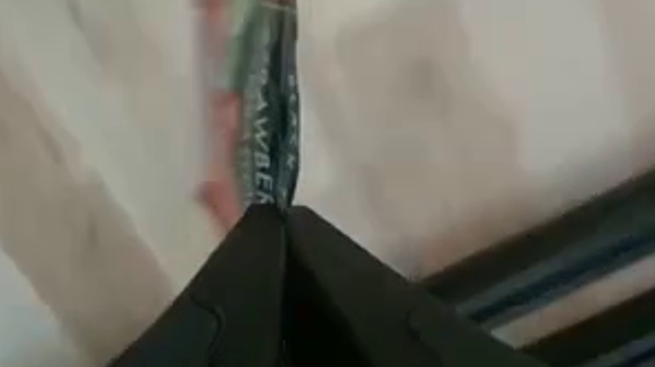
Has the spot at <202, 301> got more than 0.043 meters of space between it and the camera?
Yes
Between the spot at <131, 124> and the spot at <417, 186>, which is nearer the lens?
spot at <131, 124>
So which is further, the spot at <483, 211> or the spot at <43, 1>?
spot at <483, 211>
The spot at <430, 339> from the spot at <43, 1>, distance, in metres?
0.180
